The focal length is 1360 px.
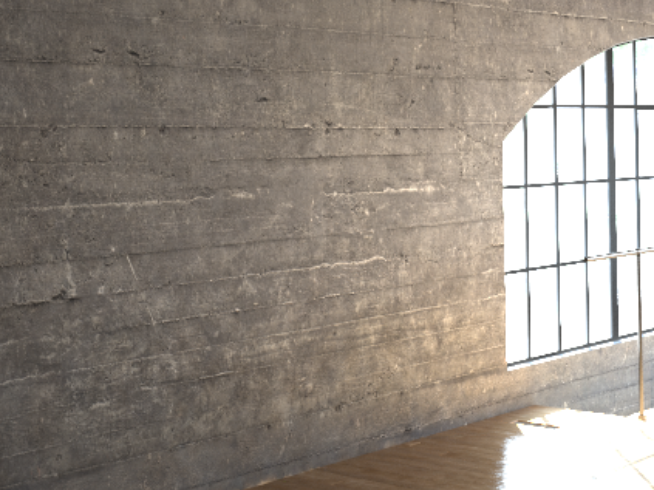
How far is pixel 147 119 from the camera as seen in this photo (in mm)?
5117

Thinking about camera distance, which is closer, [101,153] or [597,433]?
[101,153]

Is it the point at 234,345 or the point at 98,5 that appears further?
the point at 234,345

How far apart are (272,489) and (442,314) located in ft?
4.79

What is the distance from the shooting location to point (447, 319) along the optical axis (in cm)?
669

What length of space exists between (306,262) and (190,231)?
0.72 m

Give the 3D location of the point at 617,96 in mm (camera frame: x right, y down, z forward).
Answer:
(7439, -3836, 35399)

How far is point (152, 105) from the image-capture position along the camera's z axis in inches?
202

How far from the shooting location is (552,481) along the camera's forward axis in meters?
5.73

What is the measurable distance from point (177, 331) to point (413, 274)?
1551mm

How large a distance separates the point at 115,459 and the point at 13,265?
0.88 metres

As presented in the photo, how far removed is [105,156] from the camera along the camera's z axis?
4963mm

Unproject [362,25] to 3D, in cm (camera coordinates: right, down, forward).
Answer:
(16, -99, 611)

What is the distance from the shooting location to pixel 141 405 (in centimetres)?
515

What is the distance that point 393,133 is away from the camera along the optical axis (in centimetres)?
631

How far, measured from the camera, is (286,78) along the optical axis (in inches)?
225

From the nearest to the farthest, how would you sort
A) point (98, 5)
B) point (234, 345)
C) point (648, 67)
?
point (98, 5) → point (234, 345) → point (648, 67)

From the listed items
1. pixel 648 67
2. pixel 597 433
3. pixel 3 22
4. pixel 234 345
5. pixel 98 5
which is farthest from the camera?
pixel 648 67

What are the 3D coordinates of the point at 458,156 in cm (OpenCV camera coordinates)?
(64, -44, 673)

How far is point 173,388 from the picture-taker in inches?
208

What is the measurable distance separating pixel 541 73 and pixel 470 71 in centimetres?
68

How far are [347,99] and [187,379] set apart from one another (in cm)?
150

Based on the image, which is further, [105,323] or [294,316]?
[294,316]
